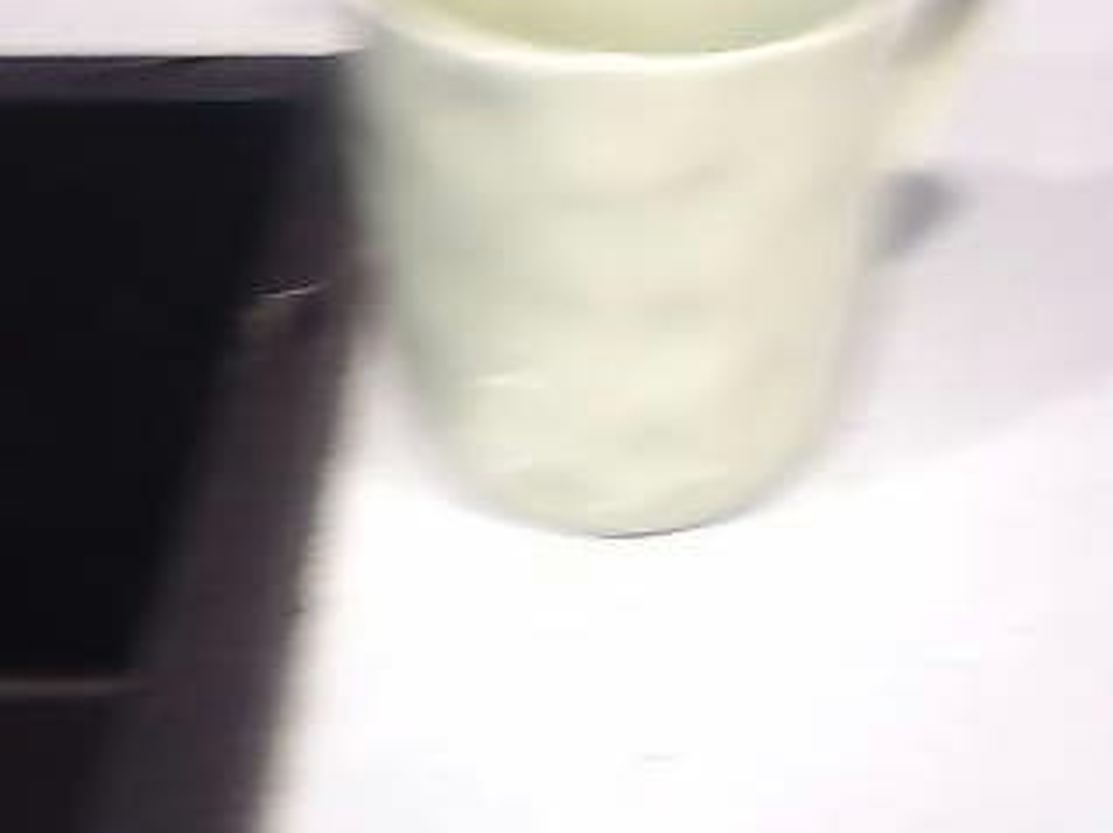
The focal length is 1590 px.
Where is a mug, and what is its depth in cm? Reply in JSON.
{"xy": [645, 64], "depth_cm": 22.1}
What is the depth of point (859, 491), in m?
0.286
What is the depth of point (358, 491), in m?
0.289
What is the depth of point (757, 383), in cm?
26.4
